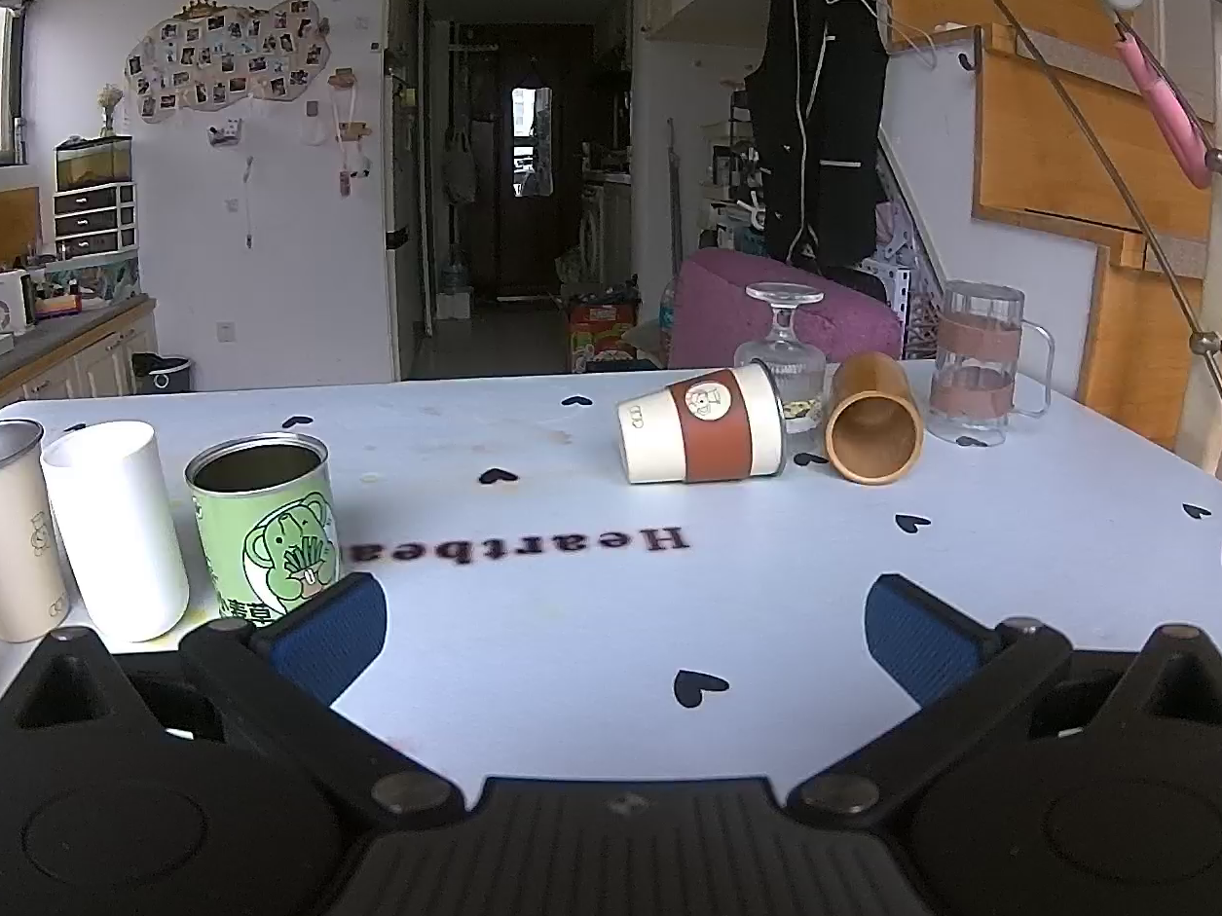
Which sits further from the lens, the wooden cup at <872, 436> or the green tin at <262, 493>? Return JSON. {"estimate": "wooden cup"}
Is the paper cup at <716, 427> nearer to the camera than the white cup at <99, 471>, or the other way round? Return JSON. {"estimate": "white cup"}
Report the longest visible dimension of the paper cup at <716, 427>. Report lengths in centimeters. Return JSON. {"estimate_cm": 10.2}
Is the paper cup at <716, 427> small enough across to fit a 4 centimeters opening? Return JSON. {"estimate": false}
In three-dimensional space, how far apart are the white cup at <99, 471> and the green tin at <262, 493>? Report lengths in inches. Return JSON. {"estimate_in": 3.0}
